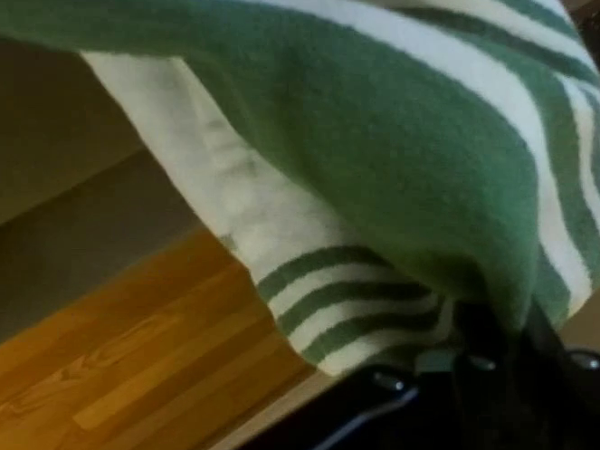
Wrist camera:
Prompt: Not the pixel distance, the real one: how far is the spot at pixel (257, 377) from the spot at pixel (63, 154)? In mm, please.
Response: 1350 millimetres

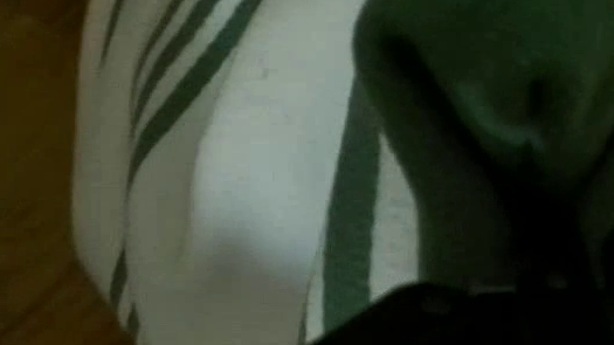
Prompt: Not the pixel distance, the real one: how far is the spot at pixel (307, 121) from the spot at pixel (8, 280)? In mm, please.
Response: 267 millimetres

